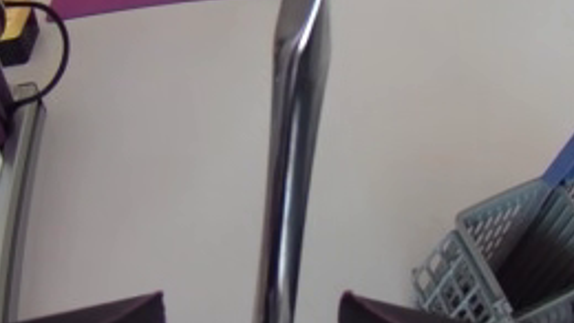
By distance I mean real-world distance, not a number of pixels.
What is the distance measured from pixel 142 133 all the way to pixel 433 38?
334mm

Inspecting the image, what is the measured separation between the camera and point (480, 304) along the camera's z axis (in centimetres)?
22.1

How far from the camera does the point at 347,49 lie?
1.691 feet

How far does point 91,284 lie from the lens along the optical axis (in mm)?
328

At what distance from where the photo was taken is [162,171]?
15.70 inches

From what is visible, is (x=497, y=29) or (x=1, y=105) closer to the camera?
(x=1, y=105)

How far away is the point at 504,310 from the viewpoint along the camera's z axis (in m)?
0.201

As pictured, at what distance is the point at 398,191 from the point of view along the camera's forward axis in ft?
1.294

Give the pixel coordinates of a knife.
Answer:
[294,133]

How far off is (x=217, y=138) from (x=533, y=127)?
304 mm

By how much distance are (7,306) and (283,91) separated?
0.298 m

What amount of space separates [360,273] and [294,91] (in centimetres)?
27.7

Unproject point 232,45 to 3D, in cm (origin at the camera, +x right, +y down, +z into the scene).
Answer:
(-5.6, -12.1, 51.4)

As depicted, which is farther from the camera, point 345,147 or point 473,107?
point 473,107

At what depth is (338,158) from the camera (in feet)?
1.363

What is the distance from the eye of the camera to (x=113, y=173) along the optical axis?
1.292ft

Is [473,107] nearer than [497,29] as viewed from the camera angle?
Yes

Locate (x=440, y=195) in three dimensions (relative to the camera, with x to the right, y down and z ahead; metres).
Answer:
(0.124, 0.027, 0.394)
